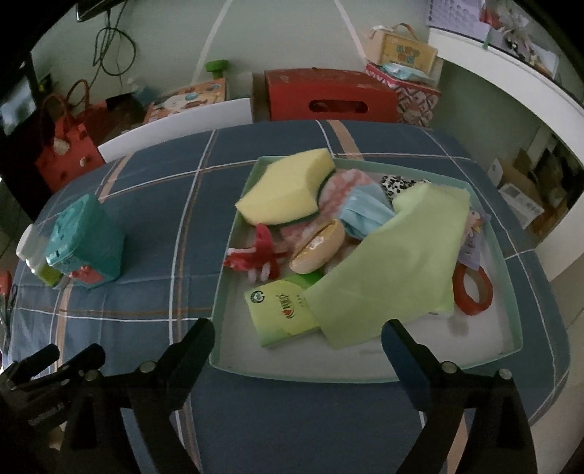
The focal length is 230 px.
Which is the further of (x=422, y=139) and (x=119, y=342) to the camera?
(x=422, y=139)

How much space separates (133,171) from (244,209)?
300 mm

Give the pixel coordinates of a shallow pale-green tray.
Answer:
[509,292]

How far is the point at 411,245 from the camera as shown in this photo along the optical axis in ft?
0.53

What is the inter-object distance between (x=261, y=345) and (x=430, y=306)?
0.482 feet

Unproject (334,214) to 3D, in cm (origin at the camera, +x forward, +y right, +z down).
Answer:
(20.1, 3.6, -3.9)

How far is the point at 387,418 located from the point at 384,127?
476mm

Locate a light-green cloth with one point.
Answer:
(398, 263)

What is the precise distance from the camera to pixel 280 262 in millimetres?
201

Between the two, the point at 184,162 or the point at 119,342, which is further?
the point at 184,162

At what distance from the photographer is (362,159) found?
30.6cm

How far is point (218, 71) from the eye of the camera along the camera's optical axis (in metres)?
0.48

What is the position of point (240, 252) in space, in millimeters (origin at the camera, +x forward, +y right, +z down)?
(178, -44, -4)

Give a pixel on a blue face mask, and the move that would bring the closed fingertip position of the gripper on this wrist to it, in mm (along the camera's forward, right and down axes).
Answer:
(365, 215), offset (47, 56, -71)

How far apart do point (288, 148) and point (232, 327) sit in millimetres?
275

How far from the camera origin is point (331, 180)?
0.713ft

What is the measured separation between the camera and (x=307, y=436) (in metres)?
0.14

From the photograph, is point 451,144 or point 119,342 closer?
point 119,342

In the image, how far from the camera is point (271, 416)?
0.474 feet

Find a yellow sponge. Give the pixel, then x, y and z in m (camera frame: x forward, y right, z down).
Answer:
(288, 188), at (0.180, -0.005, -0.057)

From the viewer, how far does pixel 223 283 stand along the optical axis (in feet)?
0.59
